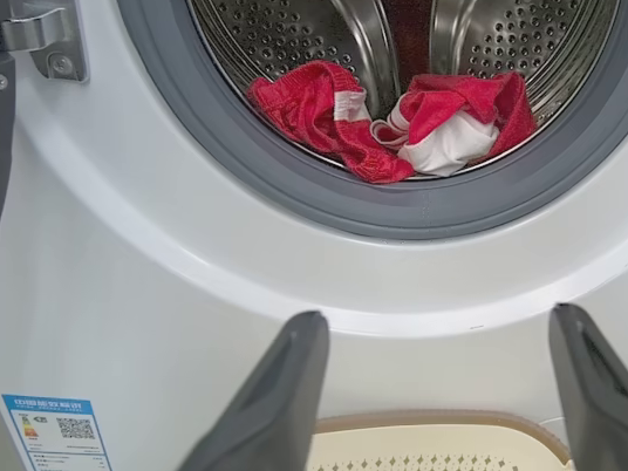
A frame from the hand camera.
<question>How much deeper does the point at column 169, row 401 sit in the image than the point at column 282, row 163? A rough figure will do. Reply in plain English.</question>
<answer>The front-to-back separation from the point at column 282, row 163 back to the point at column 169, row 401 is 0.09 m.</answer>
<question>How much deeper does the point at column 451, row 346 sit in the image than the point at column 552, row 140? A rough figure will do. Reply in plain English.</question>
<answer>The front-to-back separation from the point at column 552, row 140 back to the point at column 451, row 346 is 0.06 m.</answer>
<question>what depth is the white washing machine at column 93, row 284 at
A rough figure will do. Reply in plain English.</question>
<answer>Seen from the camera, the white washing machine at column 93, row 284 lies at a depth of 0.41 m.</answer>
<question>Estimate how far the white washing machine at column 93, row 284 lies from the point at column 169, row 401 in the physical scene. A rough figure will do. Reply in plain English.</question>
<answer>The 3D distance between the point at column 169, row 401 and the white washing machine at column 93, row 284 comes to 0.12 m.</answer>
